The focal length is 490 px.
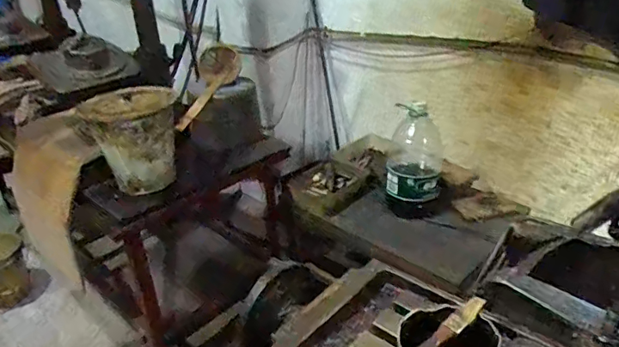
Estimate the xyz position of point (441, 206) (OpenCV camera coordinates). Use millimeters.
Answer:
(422, 106, 1565)

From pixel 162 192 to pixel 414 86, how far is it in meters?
1.03

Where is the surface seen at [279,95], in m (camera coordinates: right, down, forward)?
(-0.133, -0.348, 2.190)

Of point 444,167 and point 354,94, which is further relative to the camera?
point 354,94

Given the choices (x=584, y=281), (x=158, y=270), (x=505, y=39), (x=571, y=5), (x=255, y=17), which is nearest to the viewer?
(x=584, y=281)

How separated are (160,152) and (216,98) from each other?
10.22 inches

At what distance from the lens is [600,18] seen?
1.42 meters

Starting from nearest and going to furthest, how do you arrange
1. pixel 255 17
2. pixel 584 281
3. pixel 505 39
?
pixel 584 281, pixel 505 39, pixel 255 17

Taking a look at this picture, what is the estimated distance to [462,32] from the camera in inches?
67.81

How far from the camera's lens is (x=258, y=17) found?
2026mm

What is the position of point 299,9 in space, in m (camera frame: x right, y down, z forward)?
(-0.042, -0.699, 2.077)

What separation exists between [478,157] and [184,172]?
3.398 ft

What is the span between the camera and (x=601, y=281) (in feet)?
2.37

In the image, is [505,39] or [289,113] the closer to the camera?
[505,39]

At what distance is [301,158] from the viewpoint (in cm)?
228.8

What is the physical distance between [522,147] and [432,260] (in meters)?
0.59

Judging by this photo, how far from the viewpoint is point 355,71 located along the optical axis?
2.09m

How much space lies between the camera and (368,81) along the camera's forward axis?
203.4 cm

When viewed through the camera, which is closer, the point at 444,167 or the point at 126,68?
the point at 126,68

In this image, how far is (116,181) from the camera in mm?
1371

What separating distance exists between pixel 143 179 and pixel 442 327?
104.2cm

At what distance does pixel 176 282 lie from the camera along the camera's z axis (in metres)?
1.87

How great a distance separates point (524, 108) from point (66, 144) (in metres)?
1.53
